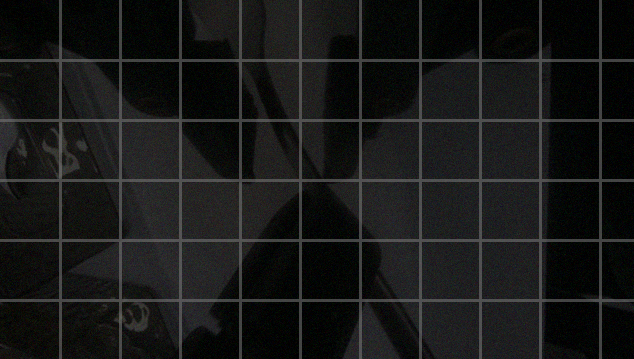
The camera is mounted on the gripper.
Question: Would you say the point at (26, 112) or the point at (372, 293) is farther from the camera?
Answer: point at (26, 112)

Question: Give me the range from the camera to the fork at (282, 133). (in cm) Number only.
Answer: 9

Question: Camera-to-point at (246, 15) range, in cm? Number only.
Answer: 8

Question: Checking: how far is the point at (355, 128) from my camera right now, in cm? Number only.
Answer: 7

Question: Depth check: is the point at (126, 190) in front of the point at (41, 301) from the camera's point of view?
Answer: yes

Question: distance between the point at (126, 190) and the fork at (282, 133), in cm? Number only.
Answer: 19

